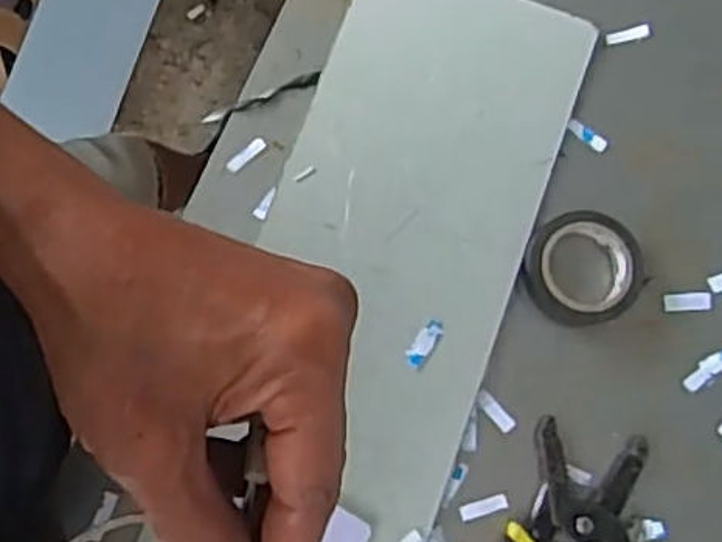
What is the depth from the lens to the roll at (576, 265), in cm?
50.4
